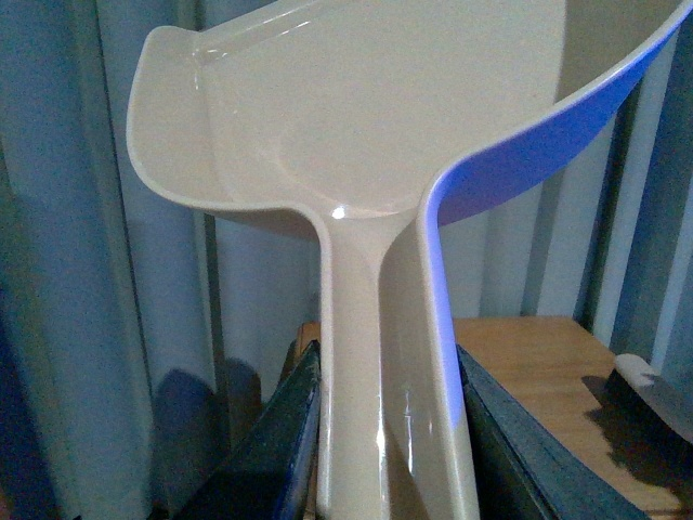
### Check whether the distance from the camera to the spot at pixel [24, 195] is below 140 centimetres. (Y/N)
Y

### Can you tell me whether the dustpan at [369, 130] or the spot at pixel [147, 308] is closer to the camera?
The dustpan at [369, 130]

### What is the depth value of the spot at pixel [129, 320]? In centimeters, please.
Approximately 72.2 centimetres

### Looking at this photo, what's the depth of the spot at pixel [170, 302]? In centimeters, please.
Approximately 67.8 centimetres

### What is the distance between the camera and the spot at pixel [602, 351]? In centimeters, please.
Approximately 68.5 centimetres

